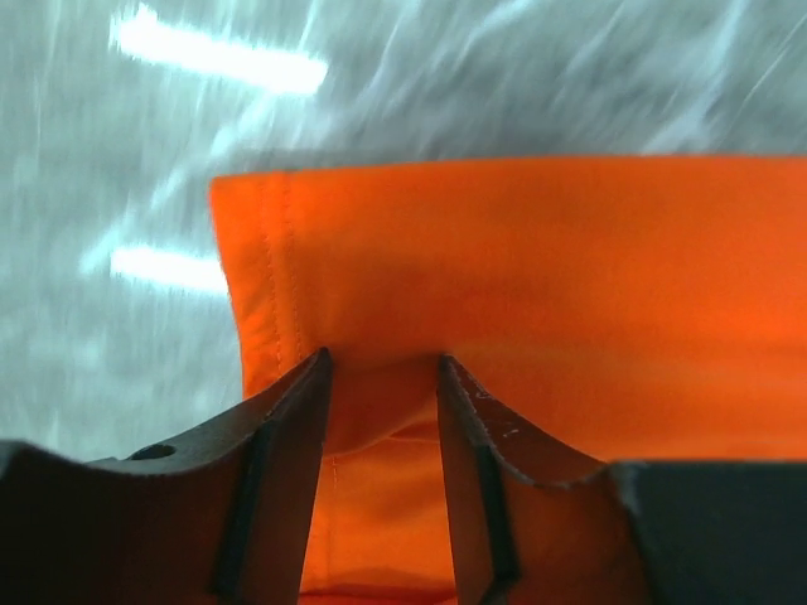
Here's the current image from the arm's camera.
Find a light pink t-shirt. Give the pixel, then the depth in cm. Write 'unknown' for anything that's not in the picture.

unknown

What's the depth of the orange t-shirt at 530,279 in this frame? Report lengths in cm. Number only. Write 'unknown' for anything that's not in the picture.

14

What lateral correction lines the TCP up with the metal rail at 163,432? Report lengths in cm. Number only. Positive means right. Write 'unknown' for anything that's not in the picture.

unknown

